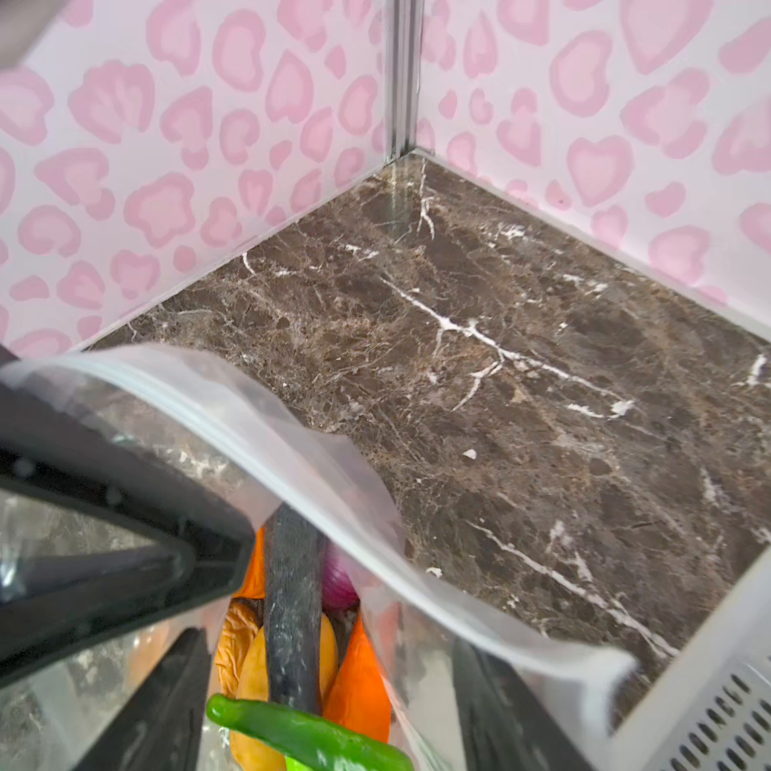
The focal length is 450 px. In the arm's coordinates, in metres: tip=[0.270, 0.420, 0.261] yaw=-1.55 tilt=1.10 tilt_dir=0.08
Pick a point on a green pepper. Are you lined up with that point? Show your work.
Green pepper: at (354, 760)
Going straight down, the gripper lands at: (363, 704)
Gap right in the image: about -0.003 m
Gap up in the image: about -0.022 m
Image right, in the arm's axes = (cos(yaw), sin(yaw)) = (cos(-1.55), sin(-1.55)) = (0.021, -1.000)
Image up, in the arm's axes = (-sin(yaw), cos(yaw)) = (1.000, 0.021)
Move = gap right * image right + gap up * image up = -0.003 * (0.021, -1.000) + (-0.022) * (1.000, 0.021) = (-0.022, 0.003) m
Goal = tip + move = (0.270, 0.420) + (-0.022, 0.003) = (0.248, 0.423) m
Length of the move = sqrt((-0.022)^2 + 0.003^2) = 0.022 m
Lined up (within 0.02 m)? 0.022 >= 0.02, so no
